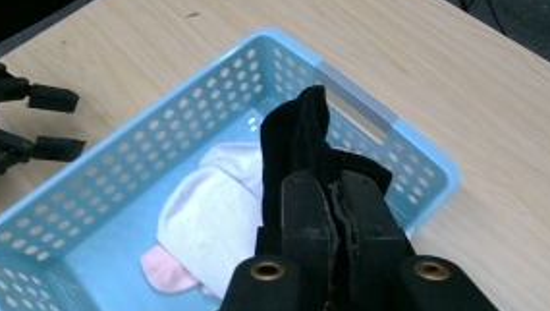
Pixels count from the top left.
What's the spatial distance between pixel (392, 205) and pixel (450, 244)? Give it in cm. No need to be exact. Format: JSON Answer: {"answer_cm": 6}
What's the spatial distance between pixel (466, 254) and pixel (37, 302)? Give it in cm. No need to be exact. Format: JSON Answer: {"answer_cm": 34}
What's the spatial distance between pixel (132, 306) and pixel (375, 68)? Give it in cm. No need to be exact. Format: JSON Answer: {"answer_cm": 32}
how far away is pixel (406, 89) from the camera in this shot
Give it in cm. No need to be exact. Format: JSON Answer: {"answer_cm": 43}
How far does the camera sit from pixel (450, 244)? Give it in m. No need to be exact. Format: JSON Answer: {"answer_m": 0.35}
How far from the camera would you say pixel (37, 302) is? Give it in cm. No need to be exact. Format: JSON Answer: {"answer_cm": 31}
